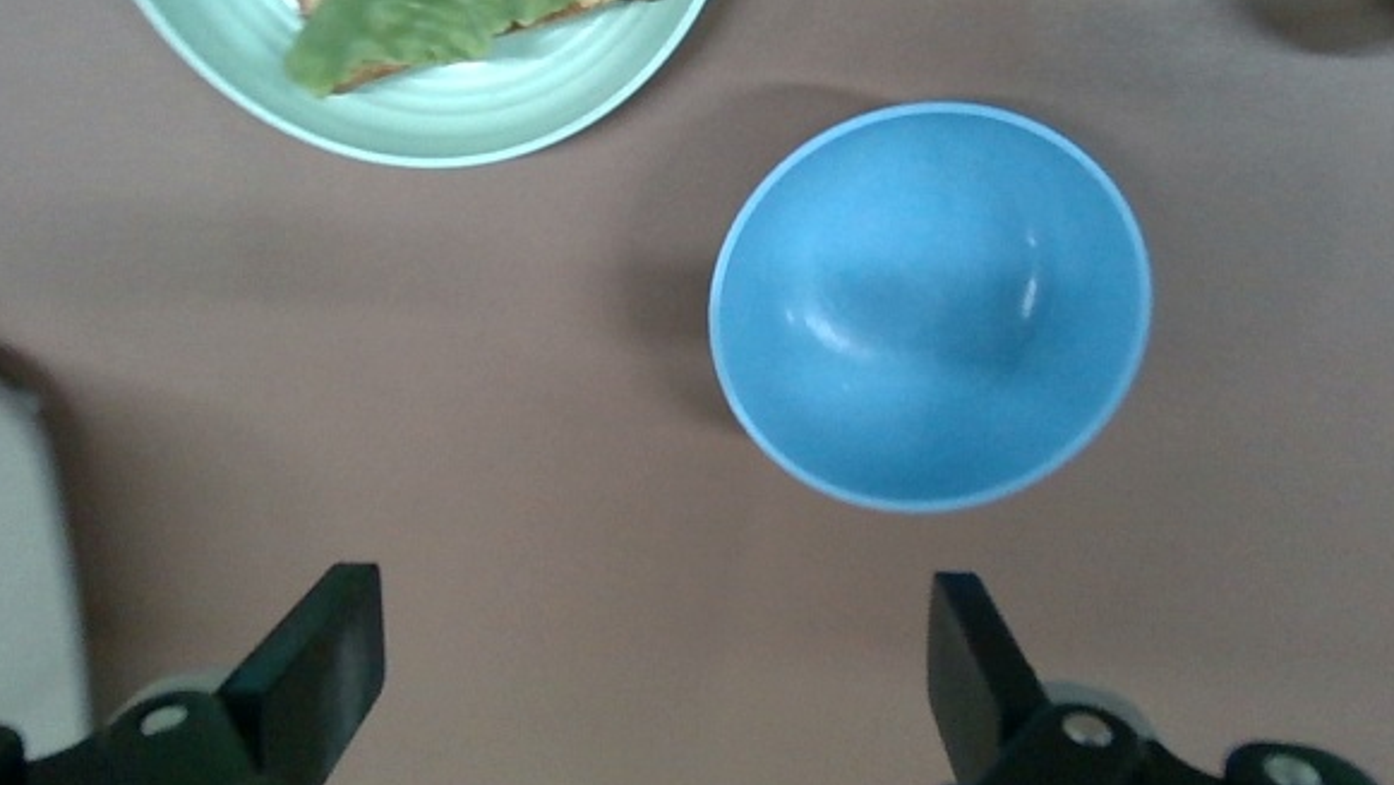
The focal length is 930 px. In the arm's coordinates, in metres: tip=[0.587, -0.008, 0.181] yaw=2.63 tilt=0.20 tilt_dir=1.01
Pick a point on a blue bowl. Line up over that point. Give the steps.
Blue bowl: at (929, 306)
Where the gripper would land: (690, 292)
Error right in the picture ≈ 0.086 m
Error up in the picture ≈ -0.004 m
Picture right, in the arm's axes = (cos(yaw), sin(yaw)) = (cos(2.63), sin(2.63)) = (-0.872, 0.490)
Picture up, in the arm's axes = (-sin(yaw), cos(yaw)) = (-0.490, -0.872)
Move = error right × picture right + error up × picture up = 0.086 × (-0.872, 0.490) + (-0.004) × (-0.490, -0.872) = (-0.073, 0.046) m
Target = tip + move = (0.587, -0.008) + (-0.073, 0.046) = (0.514, 0.038) m
Distance to move = √((-0.073)² + 0.046²) = 0.086 m
Lined up before the move (within 0.02 m)? 0.086 ≥ 0.02, so no
